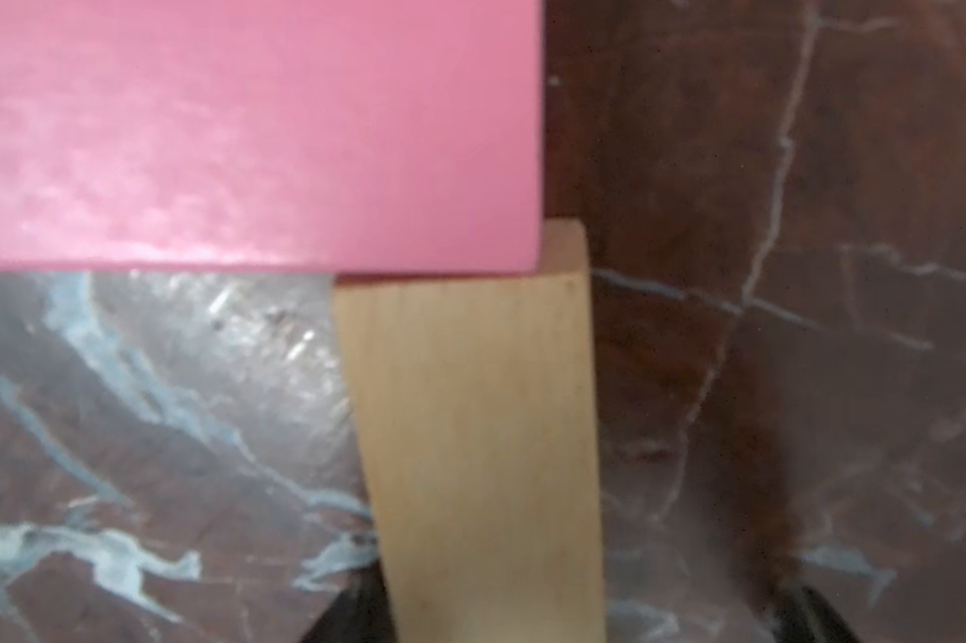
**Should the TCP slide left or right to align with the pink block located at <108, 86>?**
left

